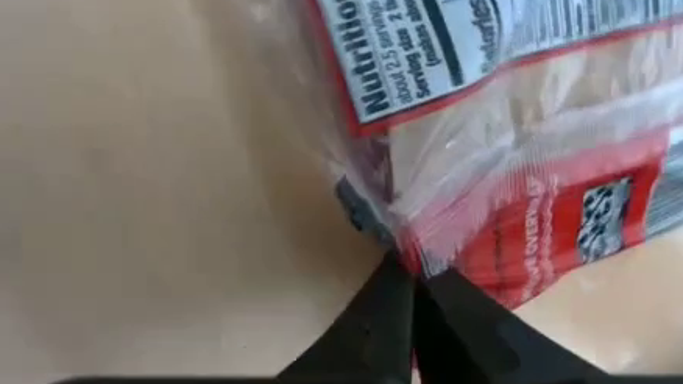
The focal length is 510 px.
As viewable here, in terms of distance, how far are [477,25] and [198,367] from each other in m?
0.08

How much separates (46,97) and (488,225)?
0.274 ft

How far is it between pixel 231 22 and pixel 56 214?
0.04 m

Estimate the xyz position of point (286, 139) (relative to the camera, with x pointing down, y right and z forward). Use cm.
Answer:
(-1.0, -1.0, 9.4)

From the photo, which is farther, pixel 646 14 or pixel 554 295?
pixel 554 295

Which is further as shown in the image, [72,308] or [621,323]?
[621,323]

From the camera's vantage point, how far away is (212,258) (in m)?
0.09

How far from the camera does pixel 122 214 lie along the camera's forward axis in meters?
0.09

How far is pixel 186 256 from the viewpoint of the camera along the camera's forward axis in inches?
3.59

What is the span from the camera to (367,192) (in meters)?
0.10

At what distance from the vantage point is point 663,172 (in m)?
0.12

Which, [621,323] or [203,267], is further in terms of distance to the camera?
[621,323]

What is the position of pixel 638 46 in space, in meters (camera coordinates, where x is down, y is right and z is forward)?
(-0.034, 0.069, 0.113)

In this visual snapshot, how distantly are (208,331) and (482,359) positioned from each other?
0.06 metres

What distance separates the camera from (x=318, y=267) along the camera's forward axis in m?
0.10

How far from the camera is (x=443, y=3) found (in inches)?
3.57

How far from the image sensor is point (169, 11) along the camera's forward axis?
8.0cm

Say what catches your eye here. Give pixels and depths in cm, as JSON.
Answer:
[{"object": "bag", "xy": [557, 39], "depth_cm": 10.4}]
